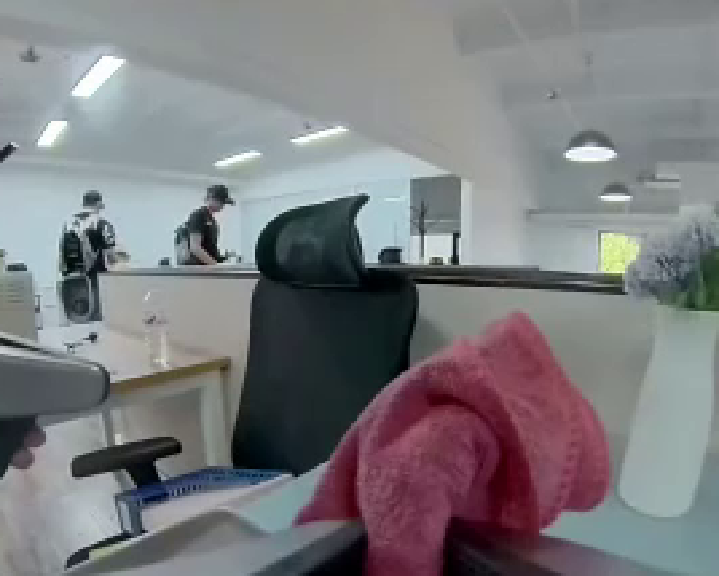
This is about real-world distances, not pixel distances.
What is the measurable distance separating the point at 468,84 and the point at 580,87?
1280 millimetres

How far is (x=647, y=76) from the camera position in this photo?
3.37 meters

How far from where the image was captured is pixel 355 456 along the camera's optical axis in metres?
0.11

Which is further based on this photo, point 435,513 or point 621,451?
point 621,451

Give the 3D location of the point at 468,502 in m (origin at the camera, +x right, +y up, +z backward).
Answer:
(0.026, -0.054, -0.090)

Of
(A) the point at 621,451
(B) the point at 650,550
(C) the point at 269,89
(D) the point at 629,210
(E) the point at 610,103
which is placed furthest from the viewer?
(D) the point at 629,210

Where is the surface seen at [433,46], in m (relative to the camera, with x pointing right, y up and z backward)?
(0.690, 2.461, -3.771)

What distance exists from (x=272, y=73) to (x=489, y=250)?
3601 millimetres

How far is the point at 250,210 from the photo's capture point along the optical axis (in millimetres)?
5666

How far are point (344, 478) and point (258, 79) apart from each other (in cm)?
296.9

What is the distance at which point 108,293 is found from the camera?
1778mm

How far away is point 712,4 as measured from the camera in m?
2.26

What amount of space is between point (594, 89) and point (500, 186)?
5.823 ft

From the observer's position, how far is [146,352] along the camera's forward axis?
48.58 inches

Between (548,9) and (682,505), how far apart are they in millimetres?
4198

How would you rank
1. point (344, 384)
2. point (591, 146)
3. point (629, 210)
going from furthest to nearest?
1. point (629, 210)
2. point (591, 146)
3. point (344, 384)

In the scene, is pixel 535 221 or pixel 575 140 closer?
pixel 575 140

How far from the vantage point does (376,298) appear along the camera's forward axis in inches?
26.40

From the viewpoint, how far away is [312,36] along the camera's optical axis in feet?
9.17

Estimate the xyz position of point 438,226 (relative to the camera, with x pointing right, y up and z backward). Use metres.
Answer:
(1.051, 0.841, -5.346)

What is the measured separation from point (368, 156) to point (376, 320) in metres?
5.01

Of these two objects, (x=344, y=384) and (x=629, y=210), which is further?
(x=629, y=210)

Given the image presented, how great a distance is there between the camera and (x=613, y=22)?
294.2 centimetres
